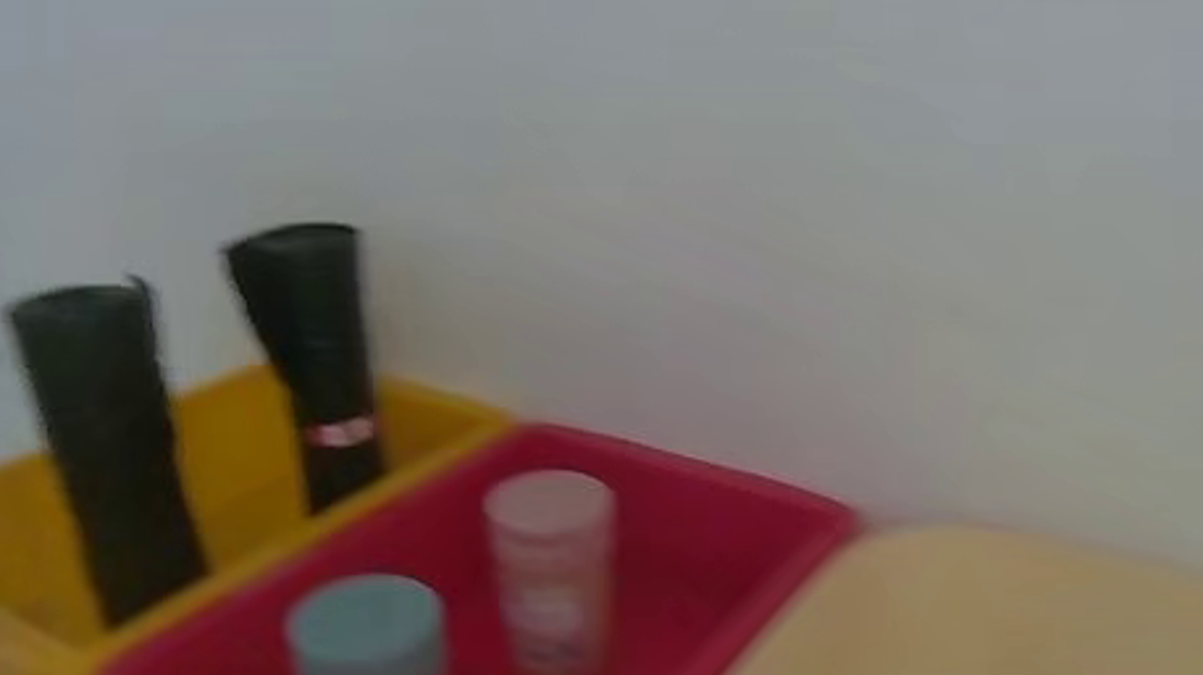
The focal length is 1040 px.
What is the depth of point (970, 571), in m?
0.402
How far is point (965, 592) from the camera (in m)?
0.405
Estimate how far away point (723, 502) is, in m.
0.454
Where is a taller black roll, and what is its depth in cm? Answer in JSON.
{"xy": [85, 340], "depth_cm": 37.0}
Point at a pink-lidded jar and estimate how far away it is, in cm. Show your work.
Pixel: (547, 516)
Endpoints: (497, 579), (610, 579)
Apparent size = 610 − 497 = 113 px
True size ≈ 4.4 cm
Distance = focal length × true size / apparent size = 1040 × 4.4 / 113 = 40.5 cm
